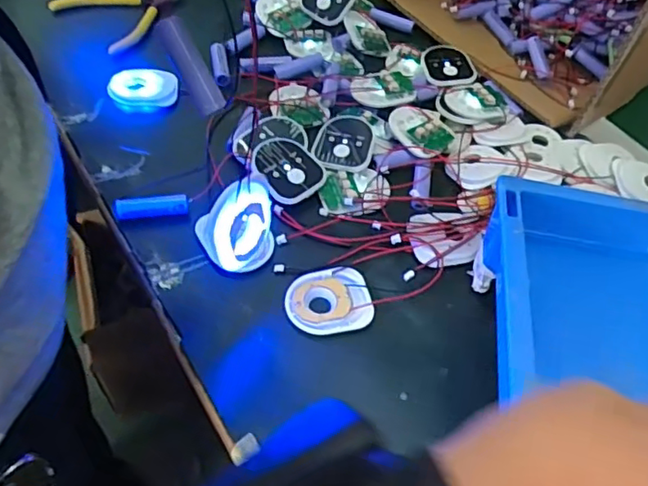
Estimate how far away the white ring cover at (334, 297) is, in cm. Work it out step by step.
Opposite edges: (283, 305), (373, 305)
Physical size ≈ 6.1 cm
Size in the image = 373 - 283 = 90 px
Focal length ≈ 600 px
Distance = focal length · physical size / size in the image = 600 · 6.1 / 90 = 40.7 cm
